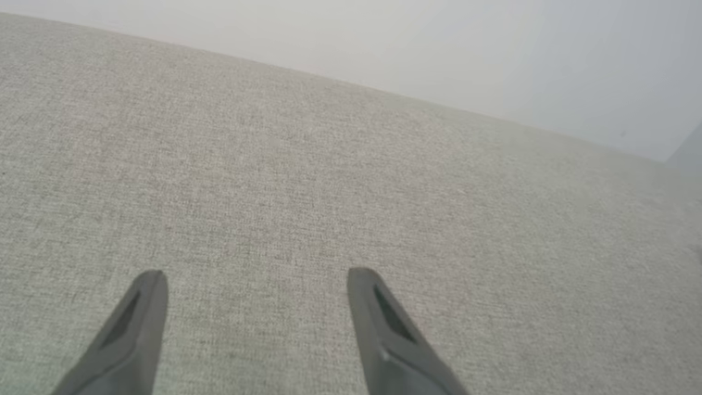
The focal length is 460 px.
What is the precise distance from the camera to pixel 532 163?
0.36 meters

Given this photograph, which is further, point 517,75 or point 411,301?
point 517,75

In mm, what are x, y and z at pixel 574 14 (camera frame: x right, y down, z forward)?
(271, -227, 609)

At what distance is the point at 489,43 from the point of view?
61.5 centimetres

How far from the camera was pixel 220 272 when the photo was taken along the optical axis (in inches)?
7.27

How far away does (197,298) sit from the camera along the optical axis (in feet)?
0.56

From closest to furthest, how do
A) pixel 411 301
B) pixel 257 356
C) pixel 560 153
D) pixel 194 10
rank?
pixel 257 356
pixel 411 301
pixel 560 153
pixel 194 10

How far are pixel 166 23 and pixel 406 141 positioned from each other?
0.38m

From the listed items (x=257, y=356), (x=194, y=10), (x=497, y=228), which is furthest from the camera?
(x=194, y=10)

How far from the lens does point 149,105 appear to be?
268mm

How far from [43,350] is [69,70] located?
220 millimetres

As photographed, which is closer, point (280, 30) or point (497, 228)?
point (497, 228)

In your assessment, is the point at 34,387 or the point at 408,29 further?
the point at 408,29

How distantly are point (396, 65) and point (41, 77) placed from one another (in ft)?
1.46

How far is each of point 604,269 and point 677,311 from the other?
41mm

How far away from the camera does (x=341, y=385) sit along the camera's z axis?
0.17 m

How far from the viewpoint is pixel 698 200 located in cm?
41.0

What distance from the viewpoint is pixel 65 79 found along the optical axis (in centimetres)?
26.8

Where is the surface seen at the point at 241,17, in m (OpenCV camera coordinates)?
(-0.135, -0.224, 0.540)

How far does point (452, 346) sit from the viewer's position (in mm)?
197

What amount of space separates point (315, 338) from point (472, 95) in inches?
21.65

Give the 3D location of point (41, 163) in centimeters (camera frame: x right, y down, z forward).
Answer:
(-15.5, -1.8, 20.1)

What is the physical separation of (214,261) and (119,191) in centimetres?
6.3
